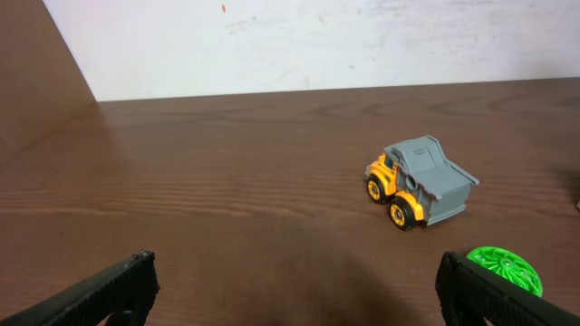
> Trimming the picture strip by strip from its bottom, does the green disc survive longer than the truck?
(A) yes (B) no
B
> If I poke the truck on its right side, will it slide toward the centre of the photo?
(A) yes (B) no
A
